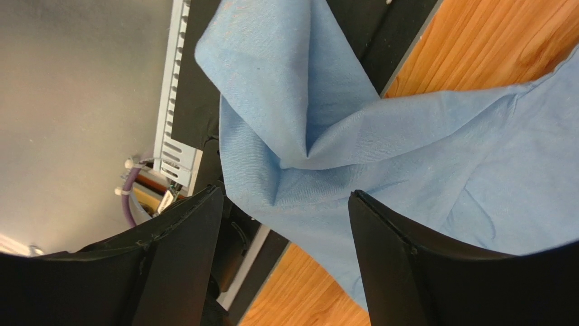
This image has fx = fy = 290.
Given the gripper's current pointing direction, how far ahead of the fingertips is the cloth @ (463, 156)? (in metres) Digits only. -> 0.04
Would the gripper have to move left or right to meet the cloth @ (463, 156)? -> right
